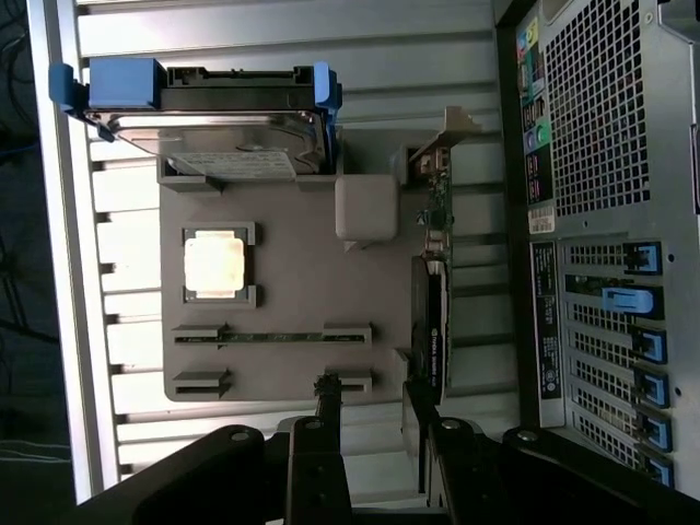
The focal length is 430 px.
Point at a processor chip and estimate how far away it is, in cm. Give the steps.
Location: (214, 256)
Opposite edges: (214, 231), (214, 298)
Apparent size = 298 - 231 = 67 px
Real size ≈ 4.9 cm
Distance from the camera = focal length * real size / apparent size = 430 * 4.9 / 67 = 31.4 cm
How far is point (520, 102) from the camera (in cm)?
31.6
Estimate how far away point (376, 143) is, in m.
0.329
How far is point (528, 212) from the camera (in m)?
0.319
